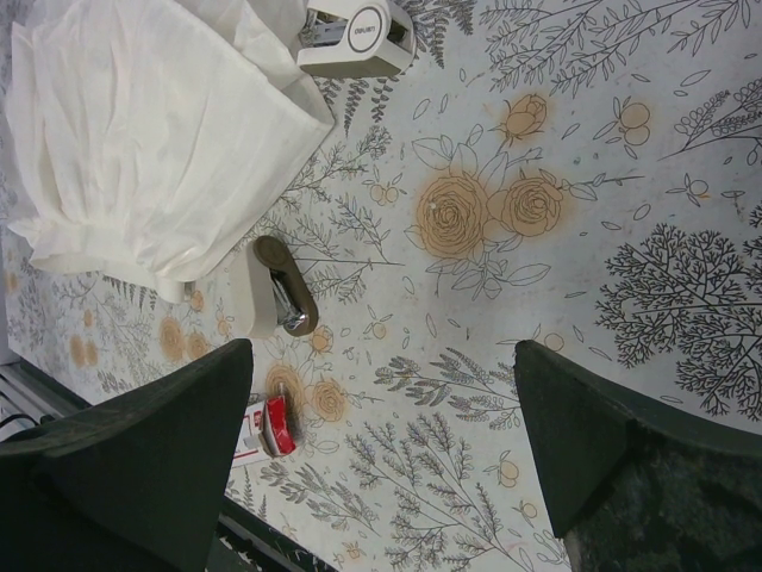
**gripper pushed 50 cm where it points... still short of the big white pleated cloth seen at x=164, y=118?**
no

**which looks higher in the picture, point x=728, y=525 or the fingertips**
In the picture, the fingertips appear higher than point x=728, y=525.

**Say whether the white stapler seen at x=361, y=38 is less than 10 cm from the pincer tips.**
no

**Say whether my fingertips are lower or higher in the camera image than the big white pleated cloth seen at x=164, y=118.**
In the camera image, the fingertips appear lower than the big white pleated cloth seen at x=164, y=118.

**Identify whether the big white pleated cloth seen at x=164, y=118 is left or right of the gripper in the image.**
Left, judging by the image.

